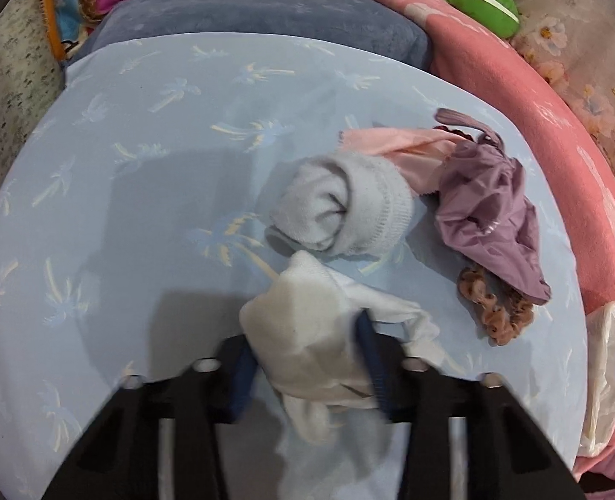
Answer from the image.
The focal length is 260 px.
I'm trying to figure out how much farther back pixel (308, 77) is than pixel (496, 152). Any idea? Use a full sentence. Relative to the camera, pixel (308, 77) is deeper than pixel (496, 152) by 8.8 cm.
Find which of pixel (395, 379) and pixel (262, 397) lies farther from the camera. Use a full sentence. Measured from the camera, the farther of pixel (395, 379) and pixel (262, 397) is pixel (262, 397).
From the camera, how far is pixel (120, 155)? Use a full sentence. From where the picture was taken, pixel (120, 155) is about 14.3 cm away.
Length of the straight line joining pixel (163, 94) and pixel (308, 77)? Use a full sentence. The 3D distance between pixel (163, 94) and pixel (308, 77) comes to 13.0 cm.
